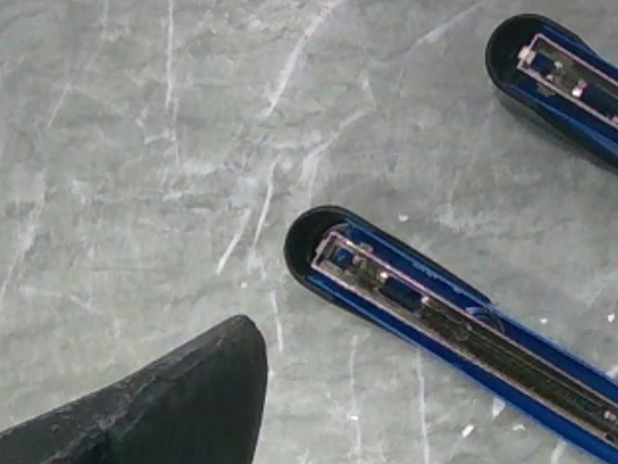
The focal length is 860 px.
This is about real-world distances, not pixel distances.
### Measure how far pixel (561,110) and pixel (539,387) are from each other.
Roughly 8.9 cm in a straight line.

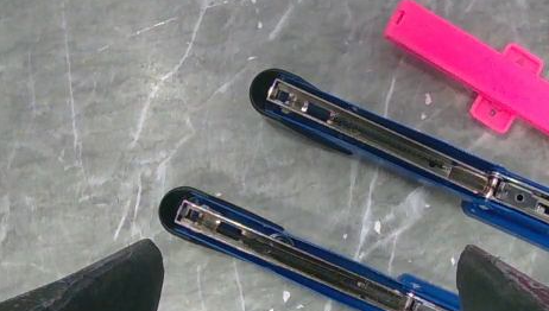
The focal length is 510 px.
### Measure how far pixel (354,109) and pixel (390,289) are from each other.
Roughly 9.9 cm in a straight line.

